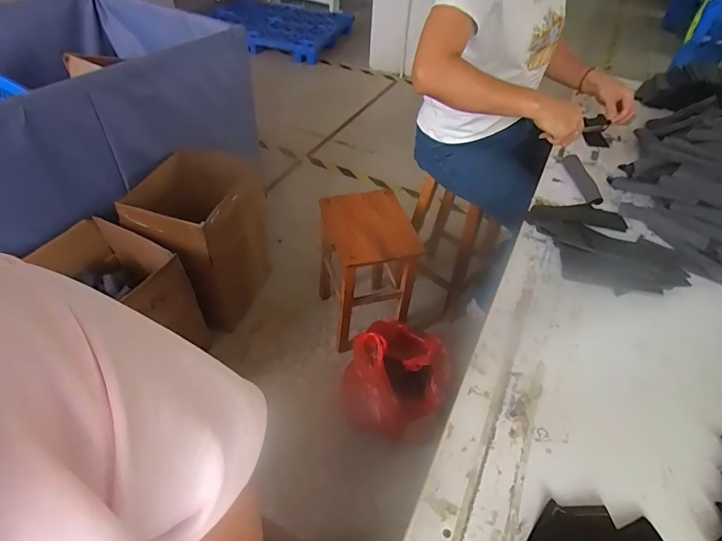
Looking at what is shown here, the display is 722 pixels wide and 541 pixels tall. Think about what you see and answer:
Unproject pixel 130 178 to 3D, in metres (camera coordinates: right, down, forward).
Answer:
(-0.772, -0.309, 1.368)

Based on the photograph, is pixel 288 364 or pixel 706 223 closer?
pixel 706 223

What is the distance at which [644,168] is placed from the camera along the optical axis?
33.43 inches

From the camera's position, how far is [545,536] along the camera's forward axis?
40.4 centimetres

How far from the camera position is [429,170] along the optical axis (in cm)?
116.3

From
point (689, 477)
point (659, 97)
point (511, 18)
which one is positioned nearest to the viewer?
point (689, 477)

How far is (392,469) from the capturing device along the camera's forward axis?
1136 millimetres

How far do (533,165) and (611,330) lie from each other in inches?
26.57

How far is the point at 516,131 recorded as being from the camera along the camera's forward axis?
1.05 metres

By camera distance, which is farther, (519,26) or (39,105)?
(39,105)

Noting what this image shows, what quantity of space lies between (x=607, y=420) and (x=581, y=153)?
2.232 feet

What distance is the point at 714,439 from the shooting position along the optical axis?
487 mm

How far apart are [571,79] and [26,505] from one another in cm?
129.1

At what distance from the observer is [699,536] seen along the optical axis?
1.368 feet

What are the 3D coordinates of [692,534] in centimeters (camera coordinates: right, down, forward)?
(34.0, 27.1, 41.9)

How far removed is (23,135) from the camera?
1224 millimetres

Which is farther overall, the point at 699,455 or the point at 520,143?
the point at 520,143

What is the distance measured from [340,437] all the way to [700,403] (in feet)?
3.10

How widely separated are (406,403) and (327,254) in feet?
1.95

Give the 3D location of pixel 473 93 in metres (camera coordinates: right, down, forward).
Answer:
(0.228, -0.358, 0.825)

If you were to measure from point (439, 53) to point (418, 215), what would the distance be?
64.4 cm

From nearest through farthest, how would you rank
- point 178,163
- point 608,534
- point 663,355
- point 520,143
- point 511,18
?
point 608,534 < point 663,355 < point 511,18 < point 520,143 < point 178,163

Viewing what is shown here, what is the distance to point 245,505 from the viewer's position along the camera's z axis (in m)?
0.27
